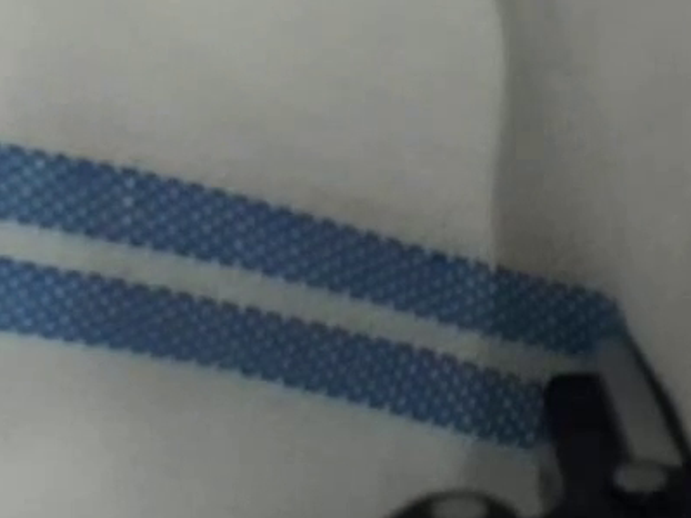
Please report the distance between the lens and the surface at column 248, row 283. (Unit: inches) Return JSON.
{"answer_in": 6.9}
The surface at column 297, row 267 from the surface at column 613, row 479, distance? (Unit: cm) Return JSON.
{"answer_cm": 6.1}
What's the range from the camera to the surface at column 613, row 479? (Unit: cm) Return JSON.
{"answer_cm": 13.0}
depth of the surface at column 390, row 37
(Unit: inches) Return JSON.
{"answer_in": 6.7}
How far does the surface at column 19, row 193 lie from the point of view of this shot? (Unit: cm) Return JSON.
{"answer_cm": 17.9}
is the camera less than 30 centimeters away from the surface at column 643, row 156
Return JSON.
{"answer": true}
